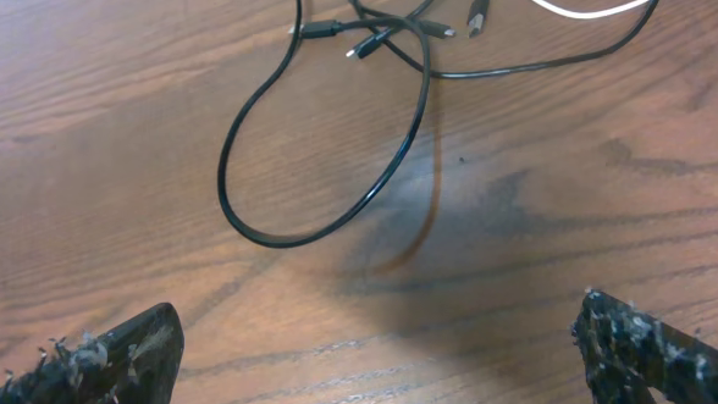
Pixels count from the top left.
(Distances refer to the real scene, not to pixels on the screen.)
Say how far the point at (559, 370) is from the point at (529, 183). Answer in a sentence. Going straight from the point at (559, 370) to the point at (529, 183) covers 102mm.
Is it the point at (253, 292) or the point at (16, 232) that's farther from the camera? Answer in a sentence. Of the point at (253, 292) and the point at (16, 232), the one sitting further away is the point at (16, 232).
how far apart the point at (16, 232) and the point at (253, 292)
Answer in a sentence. Going straight from the point at (16, 232) to the point at (253, 292) covers 219mm.
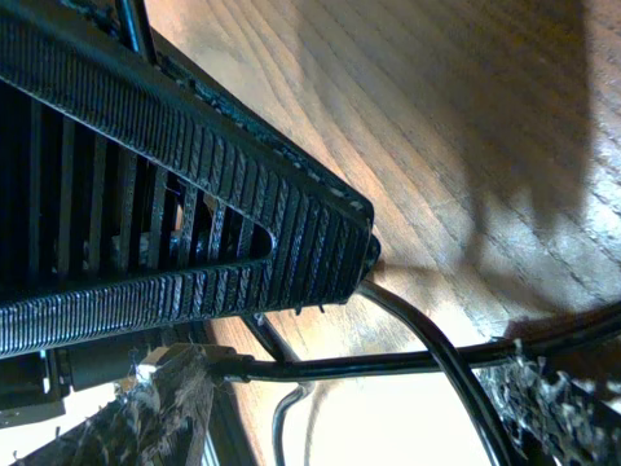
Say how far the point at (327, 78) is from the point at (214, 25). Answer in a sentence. Going straight from the point at (327, 78) to the point at (214, 25) covers 115mm.
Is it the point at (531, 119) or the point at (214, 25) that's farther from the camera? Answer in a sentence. Of the point at (531, 119) and the point at (214, 25), the one sitting further away is the point at (214, 25).
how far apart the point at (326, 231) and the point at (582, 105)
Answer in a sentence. Going straight from the point at (326, 231) to the point at (582, 105) covers 49mm.
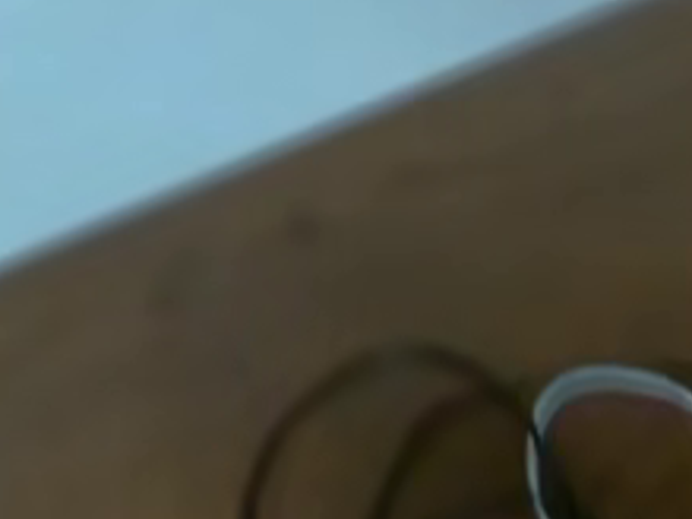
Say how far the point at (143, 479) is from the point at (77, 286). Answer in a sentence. Going straight from the point at (143, 479) to the point at (77, 286) covers 164mm.
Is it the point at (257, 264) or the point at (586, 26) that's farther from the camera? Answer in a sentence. Of the point at (257, 264) and the point at (586, 26), the one sitting further away is the point at (586, 26).
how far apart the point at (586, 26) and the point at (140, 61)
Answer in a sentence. Going straight from the point at (586, 26) to the point at (140, 61) covers 304mm.
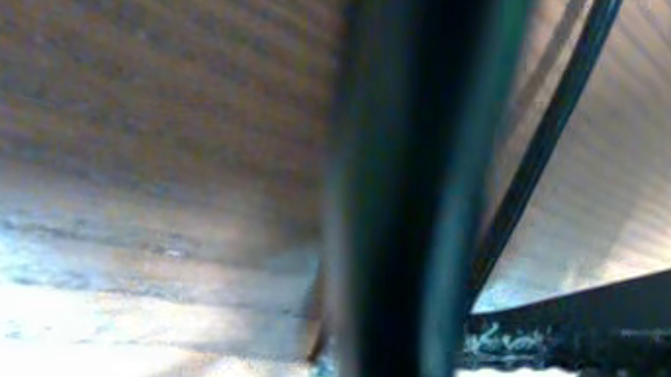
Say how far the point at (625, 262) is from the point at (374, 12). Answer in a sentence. Going straight from the point at (625, 262) to the point at (374, 12) covers 160mm.
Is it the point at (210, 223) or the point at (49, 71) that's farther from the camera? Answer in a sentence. Of the point at (210, 223) and the point at (49, 71), the one sitting further away is the point at (210, 223).
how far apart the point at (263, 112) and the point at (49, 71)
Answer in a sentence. Going straight from the point at (263, 112) to the point at (49, 71) covers 26mm.
